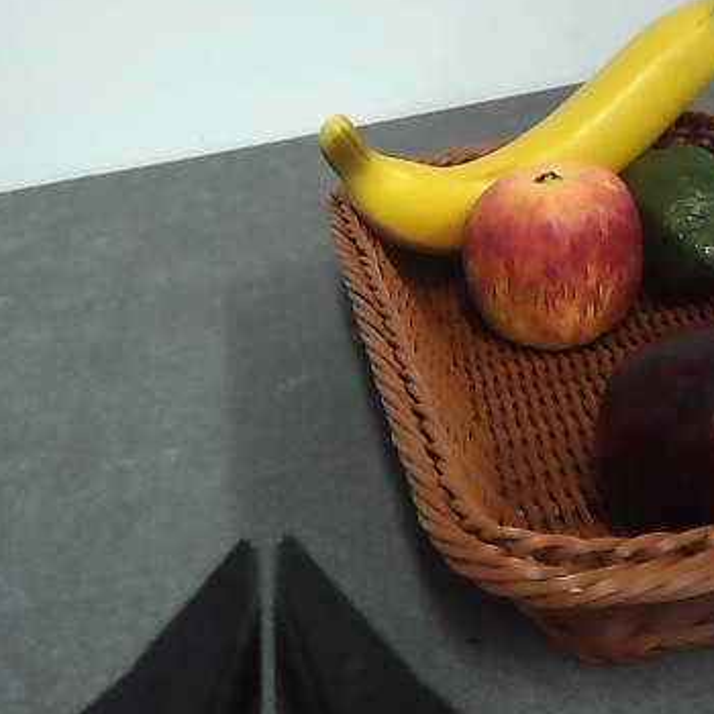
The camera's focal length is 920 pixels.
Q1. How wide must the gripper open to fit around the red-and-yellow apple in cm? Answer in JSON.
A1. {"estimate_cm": 6.8}

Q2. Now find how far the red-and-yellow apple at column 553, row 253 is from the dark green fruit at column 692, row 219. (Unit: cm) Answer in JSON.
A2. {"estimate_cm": 6.6}

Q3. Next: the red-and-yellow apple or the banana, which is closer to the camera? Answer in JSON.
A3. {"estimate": "red-and-yellow apple"}

